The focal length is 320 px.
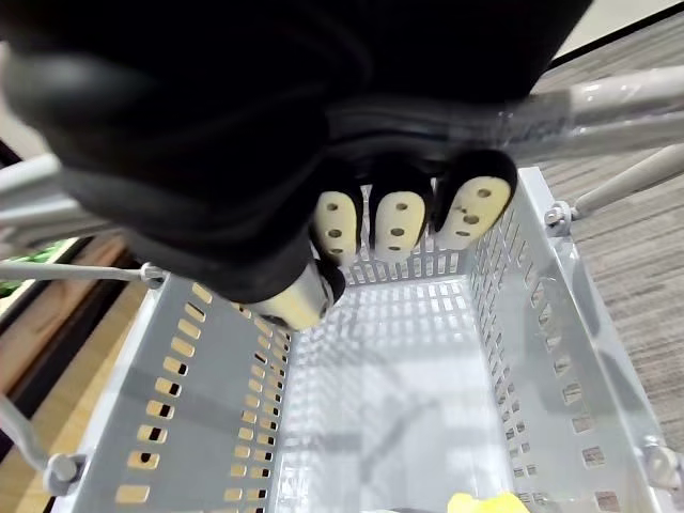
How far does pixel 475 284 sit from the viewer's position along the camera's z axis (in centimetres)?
34.8

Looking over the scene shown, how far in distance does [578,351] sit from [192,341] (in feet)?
0.762

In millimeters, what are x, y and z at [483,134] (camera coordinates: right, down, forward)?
(32, -29, 69)

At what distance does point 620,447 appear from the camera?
0.360 ft

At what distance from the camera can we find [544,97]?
0.065m

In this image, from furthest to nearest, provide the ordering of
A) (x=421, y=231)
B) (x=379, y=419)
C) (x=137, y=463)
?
(x=379, y=419) > (x=137, y=463) > (x=421, y=231)

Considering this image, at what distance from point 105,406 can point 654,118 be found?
0.245 metres

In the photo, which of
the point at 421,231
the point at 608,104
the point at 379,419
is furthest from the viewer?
the point at 379,419

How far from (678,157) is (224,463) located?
1.019 ft

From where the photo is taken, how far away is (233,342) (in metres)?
0.286

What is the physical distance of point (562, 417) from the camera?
0.495ft

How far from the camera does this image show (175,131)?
1.77 inches

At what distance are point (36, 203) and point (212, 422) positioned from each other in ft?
0.706

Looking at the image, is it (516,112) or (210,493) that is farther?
(210,493)

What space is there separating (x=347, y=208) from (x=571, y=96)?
52mm

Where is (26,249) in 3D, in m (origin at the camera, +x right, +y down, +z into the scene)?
(-0.087, -0.006, 0.090)

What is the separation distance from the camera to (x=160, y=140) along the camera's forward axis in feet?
0.147

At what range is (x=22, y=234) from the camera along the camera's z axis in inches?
3.31

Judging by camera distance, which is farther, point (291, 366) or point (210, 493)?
point (291, 366)

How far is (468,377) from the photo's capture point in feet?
1.046

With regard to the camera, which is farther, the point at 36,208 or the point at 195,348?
the point at 195,348

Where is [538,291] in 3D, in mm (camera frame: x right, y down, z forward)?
(107, 12, 168)

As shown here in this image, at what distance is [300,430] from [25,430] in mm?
233
